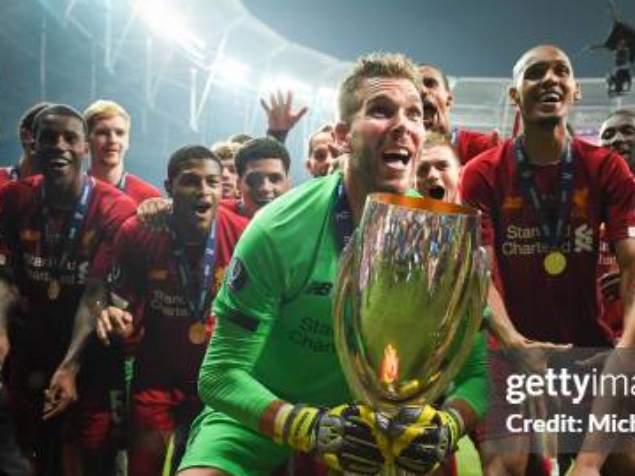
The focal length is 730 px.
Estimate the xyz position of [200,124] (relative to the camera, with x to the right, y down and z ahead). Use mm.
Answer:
(-2941, -2870, 19031)

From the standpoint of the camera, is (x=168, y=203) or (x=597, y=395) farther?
(x=168, y=203)

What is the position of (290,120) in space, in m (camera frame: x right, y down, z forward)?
(-0.15, -0.66, 4.20)

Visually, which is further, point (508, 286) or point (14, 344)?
point (14, 344)

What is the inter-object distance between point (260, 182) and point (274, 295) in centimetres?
178

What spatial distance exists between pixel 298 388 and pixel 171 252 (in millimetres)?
1239

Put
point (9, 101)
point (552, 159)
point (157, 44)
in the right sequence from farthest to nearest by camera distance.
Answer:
1. point (157, 44)
2. point (9, 101)
3. point (552, 159)

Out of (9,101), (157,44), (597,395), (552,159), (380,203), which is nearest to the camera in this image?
(380,203)

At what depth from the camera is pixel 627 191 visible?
2739mm

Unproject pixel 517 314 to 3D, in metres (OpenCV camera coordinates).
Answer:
(0.79, 0.30, 2.80)

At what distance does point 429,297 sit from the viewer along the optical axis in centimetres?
131

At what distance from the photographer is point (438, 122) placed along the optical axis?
11.3ft

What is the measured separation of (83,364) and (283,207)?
155cm

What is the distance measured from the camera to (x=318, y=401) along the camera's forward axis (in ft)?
6.85

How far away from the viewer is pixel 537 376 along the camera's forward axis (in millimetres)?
2280

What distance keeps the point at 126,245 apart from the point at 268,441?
1.48 metres

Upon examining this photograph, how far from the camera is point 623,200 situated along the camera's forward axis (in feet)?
8.95

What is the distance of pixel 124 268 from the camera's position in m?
3.19

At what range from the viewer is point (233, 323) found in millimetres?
1888

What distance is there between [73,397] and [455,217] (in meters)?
2.23

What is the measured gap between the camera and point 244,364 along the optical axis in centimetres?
187

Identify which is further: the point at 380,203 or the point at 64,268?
the point at 64,268

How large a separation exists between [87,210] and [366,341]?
2.29m
